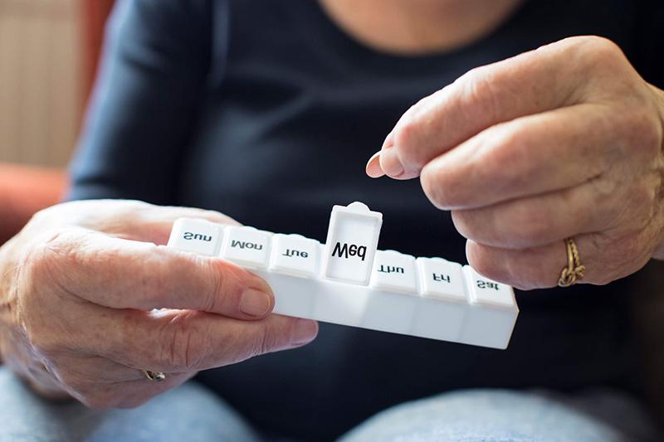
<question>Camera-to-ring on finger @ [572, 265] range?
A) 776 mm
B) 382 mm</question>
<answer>B</answer>
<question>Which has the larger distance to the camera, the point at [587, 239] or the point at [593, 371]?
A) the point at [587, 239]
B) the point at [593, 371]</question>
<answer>B</answer>
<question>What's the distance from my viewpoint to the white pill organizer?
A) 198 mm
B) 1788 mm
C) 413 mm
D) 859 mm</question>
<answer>C</answer>
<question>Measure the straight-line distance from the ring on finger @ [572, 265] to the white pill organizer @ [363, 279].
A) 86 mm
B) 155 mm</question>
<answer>A</answer>
